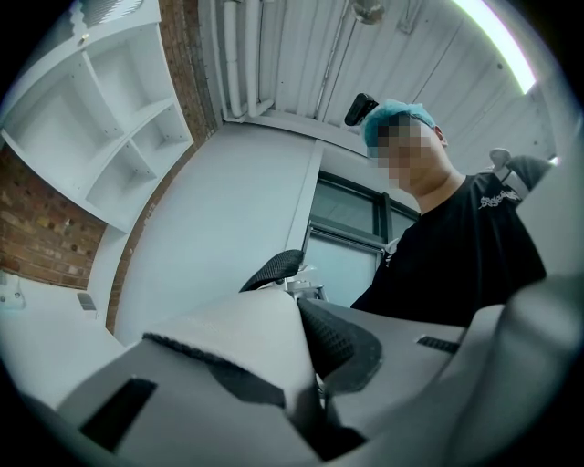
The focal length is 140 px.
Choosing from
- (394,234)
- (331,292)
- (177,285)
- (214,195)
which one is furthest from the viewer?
(394,234)

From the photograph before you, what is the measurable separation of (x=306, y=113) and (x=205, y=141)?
1.10 m

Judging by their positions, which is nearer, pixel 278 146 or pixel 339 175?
pixel 278 146

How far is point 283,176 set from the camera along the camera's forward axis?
105.3 centimetres

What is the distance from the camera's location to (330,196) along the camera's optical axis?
1570mm

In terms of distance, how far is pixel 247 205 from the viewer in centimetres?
91.0

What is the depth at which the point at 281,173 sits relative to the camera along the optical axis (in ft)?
3.48

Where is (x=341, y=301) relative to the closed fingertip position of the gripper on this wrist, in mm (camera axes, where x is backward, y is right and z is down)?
(-984, 419, 547)

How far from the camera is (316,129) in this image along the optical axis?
119.6cm

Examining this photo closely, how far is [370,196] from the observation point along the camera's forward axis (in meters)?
1.65

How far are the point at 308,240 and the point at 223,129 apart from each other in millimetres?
1491

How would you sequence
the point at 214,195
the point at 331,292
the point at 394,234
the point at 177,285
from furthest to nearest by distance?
the point at 394,234, the point at 331,292, the point at 214,195, the point at 177,285

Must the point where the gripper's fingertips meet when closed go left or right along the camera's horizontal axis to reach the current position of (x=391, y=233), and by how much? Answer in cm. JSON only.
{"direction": "right", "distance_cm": 108.0}

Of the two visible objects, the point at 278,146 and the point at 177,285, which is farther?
the point at 278,146

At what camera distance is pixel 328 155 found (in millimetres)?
1352

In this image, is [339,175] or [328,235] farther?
[339,175]

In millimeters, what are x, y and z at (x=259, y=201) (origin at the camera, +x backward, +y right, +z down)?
(-936, -231, -222)

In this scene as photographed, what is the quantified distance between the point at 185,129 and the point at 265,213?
732 millimetres

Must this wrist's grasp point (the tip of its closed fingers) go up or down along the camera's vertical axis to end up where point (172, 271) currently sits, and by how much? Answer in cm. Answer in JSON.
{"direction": "down", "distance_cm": 18.3}

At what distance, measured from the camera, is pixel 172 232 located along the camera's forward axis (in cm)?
75.4

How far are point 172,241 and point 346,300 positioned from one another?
141.7cm

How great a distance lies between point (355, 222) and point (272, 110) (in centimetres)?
158.4

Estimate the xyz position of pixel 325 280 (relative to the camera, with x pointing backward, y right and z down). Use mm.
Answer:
(-1135, 281, 412)

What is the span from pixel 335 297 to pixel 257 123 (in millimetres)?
1893

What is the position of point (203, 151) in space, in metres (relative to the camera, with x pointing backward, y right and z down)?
(-1.046, -0.826, -0.756)

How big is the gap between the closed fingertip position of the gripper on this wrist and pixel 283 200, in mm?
910

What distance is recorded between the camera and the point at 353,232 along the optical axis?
4.129ft
